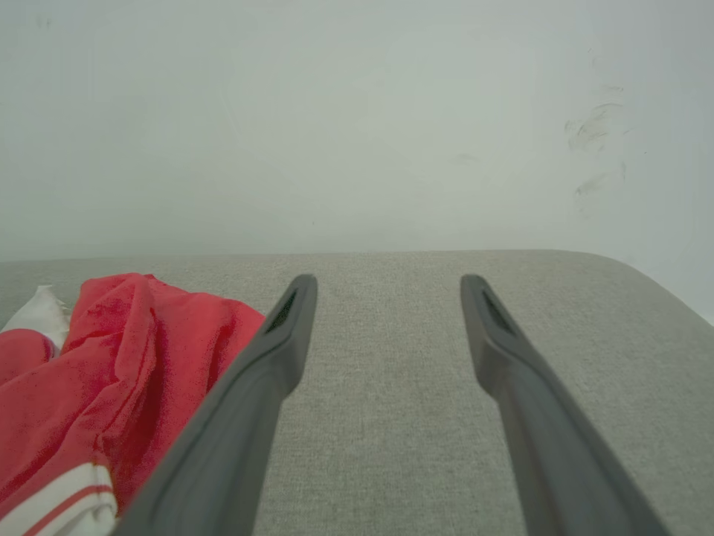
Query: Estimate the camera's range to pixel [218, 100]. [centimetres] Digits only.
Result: 49.6
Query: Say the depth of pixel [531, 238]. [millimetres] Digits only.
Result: 588
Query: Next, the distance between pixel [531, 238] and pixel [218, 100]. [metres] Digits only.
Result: 0.517
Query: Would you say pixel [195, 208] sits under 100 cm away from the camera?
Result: Yes
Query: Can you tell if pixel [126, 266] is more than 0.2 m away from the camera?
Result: Yes
